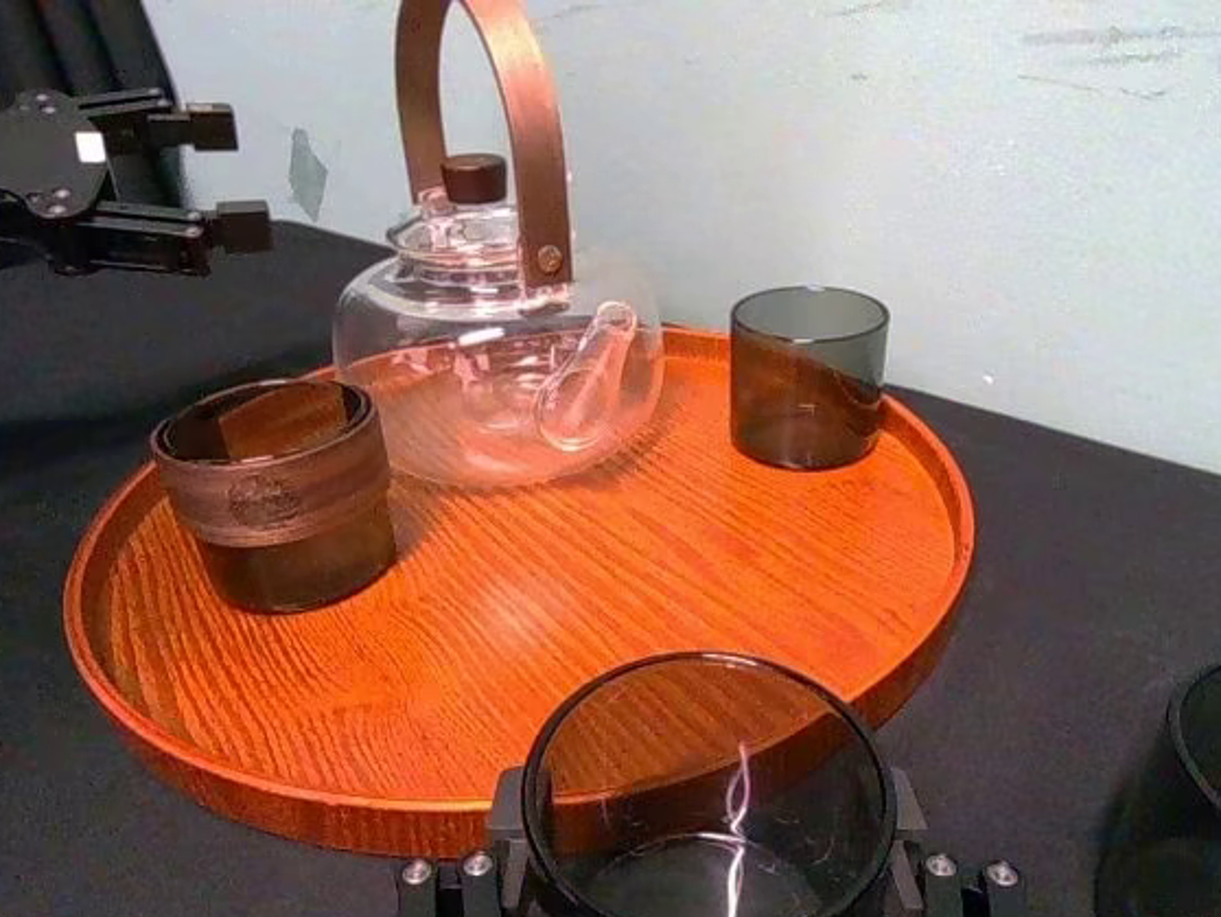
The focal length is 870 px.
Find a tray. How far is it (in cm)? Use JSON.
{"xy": [622, 548], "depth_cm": 32.6}
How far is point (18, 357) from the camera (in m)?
0.529
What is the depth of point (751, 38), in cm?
43.6
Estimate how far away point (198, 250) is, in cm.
31.8
